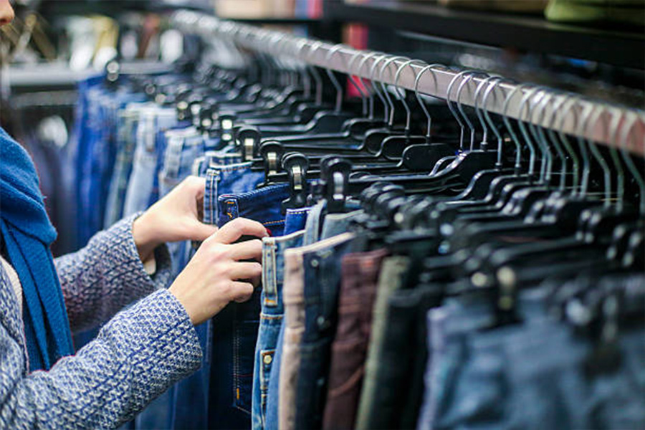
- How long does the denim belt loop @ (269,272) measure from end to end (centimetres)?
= 7
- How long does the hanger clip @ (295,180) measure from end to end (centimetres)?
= 6
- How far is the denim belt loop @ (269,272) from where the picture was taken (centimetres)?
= 115
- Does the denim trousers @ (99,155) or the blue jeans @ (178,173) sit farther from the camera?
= denim trousers
